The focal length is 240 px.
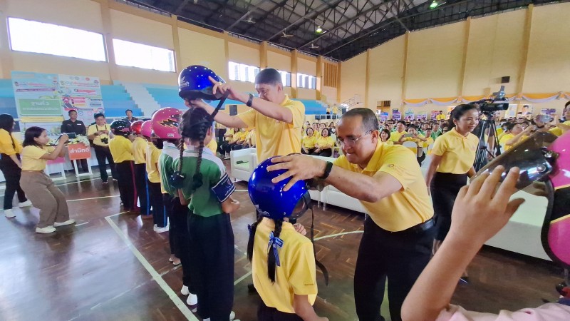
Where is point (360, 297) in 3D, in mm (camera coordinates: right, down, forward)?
(497, 899, 1550)

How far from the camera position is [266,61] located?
16625mm

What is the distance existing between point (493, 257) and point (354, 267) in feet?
5.36

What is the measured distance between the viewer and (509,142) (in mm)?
3762

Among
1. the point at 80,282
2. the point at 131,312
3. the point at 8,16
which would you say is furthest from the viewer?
the point at 8,16

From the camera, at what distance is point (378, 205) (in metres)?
1.31

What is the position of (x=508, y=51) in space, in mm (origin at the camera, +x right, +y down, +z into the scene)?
(13500, -6610, 14289)

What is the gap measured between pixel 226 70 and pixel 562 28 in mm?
18935

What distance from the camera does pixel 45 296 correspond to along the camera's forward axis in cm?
227

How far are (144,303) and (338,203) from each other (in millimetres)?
3006

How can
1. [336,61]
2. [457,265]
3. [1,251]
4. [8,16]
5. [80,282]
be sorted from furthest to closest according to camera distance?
[336,61] → [8,16] → [1,251] → [80,282] → [457,265]

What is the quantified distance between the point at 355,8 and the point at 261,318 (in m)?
18.6

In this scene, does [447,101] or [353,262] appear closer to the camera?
[353,262]

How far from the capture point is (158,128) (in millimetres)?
2092

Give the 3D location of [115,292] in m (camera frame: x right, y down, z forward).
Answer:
(-1.66, 1.29, 2.31)

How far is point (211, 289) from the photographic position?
1.66m

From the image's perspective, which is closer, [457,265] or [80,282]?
[457,265]

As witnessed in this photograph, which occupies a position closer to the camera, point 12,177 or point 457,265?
point 457,265

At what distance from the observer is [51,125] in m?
6.88

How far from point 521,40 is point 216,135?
18.4 m

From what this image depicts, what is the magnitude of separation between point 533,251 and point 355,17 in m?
17.4

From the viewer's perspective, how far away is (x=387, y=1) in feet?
47.4

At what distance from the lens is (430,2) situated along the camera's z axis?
15.4 metres
